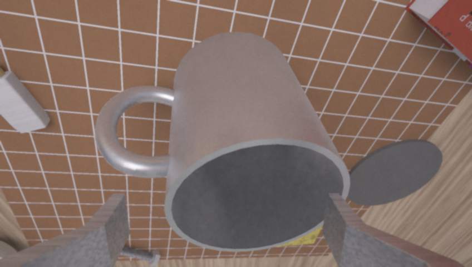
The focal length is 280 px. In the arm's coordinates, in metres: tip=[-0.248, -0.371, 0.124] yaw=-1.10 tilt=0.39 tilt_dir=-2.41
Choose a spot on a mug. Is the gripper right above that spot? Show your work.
Mug: at (226, 117)
Going straight down, the gripper lands at: (210, 76)
Gap right in the picture ≈ 0.002 m
Gap up in the picture ≈ 0.027 m (measured in the arm's xy plane; from this camera angle, the point appears below the landing spot)
Picture right, in the arm's axes = (cos(yaw), sin(yaw)) = (cos(-1.10), sin(-1.10)) = (0.454, -0.891)
Picture up, in the arm's axes = (-sin(yaw), cos(yaw)) = (0.891, 0.454)
Move = gap right × picture right + gap up × picture up = 0.002 × (0.454, -0.891) + 0.027 × (0.891, 0.454) = (0.025, 0.010) m
Goal = tip + move = (-0.248, -0.371) + (0.025, 0.010) = (-0.223, -0.361) m
Length of the move = √(0.025² + 0.010²) = 0.027 m
Lined up (within 0.02 m)? 0.027 ≥ 0.02, so no
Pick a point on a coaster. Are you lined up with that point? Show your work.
Coaster: at (393, 172)
Going straight down, the gripper lands at: (210, 76)
Gap right in the picture ≈ 0.185 m
Gap up in the picture ≈ -0.122 m
Picture right, in the arm's axes = (cos(yaw), sin(yaw)) = (cos(-1.10), sin(-1.10)) = (0.454, -0.891)
Picture up, in the arm's axes = (-sin(yaw), cos(yaw)) = (0.891, 0.454)
Move = gap right × picture right + gap up × picture up = 0.185 × (0.454, -0.891) + (-0.122) × (0.891, 0.454) = (-0.025, -0.220) m
Goal = tip + move = (-0.248, -0.371) + (-0.025, -0.220) = (-0.273, -0.591) m
Length of the move = √((-0.025)² + (-0.220)²) = 0.221 m
Lined up (within 0.02 m)? 0.221 ≥ 0.02, so no
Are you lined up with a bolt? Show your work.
Bolt: at (142, 255)
Going straight down, the gripper lands at: (210, 76)
Gap right in the picture ≈ -0.089 m
Gap up in the picture ≈ -0.228 m
Picture right, in the arm's axes = (cos(yaw), sin(yaw)) = (cos(-1.10), sin(-1.10)) = (0.454, -0.891)
Picture up, in the arm's axes = (-sin(yaw), cos(yaw)) = (0.891, 0.454)
Move = gap right × picture right + gap up × picture up = -0.089 × (0.454, -0.891) + (-0.228) × (0.891, 0.454) = (-0.244, -0.024) m
Goal = tip + move = (-0.248, -0.371) + (-0.244, -0.024) = (-0.492, -0.395) m
Length of the move = √((-0.244)² + (-0.024)²) = 0.245 m
Lined up (within 0.02 m)? 0.245 ≥ 0.02, so no
